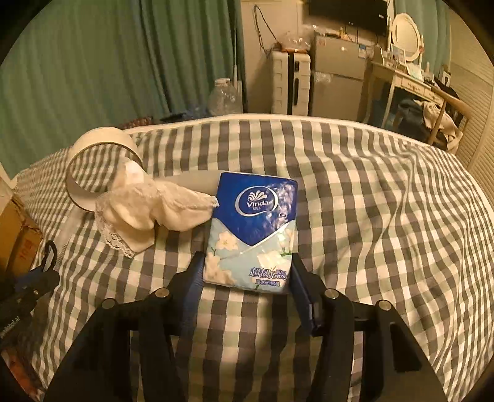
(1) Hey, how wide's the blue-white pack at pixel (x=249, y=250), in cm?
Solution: Looks like 4.7 centimeters.
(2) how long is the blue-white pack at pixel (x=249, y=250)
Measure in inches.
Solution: That's around 2.6 inches.
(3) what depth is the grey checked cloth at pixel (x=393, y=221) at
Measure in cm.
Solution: I'd say 11.6 centimeters.
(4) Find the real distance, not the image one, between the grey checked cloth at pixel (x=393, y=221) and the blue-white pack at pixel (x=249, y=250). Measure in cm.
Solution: Estimated: 11.5 centimeters.
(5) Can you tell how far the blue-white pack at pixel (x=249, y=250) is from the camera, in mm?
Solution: 102 millimeters or so.
